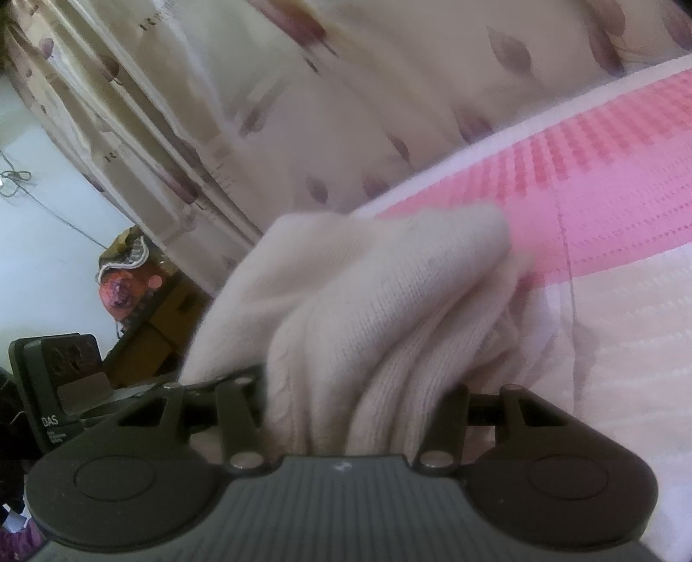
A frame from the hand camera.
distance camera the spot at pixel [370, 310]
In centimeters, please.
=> About 8.8 centimeters.
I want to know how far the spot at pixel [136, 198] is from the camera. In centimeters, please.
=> About 94.4 centimeters.
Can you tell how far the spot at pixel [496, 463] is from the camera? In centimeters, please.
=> About 5.3 centimeters.
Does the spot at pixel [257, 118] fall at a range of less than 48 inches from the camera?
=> Yes.
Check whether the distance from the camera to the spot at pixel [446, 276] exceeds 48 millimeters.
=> Yes.
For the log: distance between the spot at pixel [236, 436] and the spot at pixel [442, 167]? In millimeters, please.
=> About 555 millimeters.
